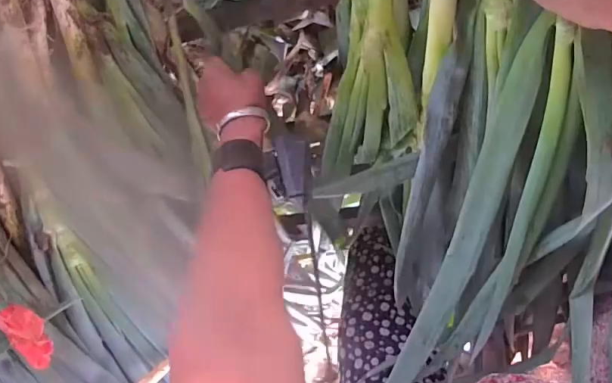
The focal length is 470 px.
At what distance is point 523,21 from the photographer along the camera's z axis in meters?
0.320

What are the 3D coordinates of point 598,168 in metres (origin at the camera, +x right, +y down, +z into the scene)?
(0.226, -0.012, 0.311)

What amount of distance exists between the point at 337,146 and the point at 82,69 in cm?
29.2

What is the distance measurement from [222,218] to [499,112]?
0.233m

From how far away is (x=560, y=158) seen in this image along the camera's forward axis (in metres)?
0.344

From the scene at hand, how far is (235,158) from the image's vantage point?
1.371 feet

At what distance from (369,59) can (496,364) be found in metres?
0.432

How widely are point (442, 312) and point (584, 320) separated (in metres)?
0.144

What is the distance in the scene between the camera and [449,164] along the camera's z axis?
1.515ft

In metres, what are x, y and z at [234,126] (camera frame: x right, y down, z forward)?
(-0.071, -0.063, 0.453)

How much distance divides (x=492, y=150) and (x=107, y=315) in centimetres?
46.5

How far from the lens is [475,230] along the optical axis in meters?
0.401

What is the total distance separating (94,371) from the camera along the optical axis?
498mm

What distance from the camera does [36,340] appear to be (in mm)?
377

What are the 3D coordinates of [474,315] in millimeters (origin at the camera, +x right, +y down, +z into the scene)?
(162, 125, 428)

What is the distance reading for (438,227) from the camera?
51.9 centimetres

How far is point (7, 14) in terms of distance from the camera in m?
0.352

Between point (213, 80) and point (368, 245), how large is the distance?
14.59 inches
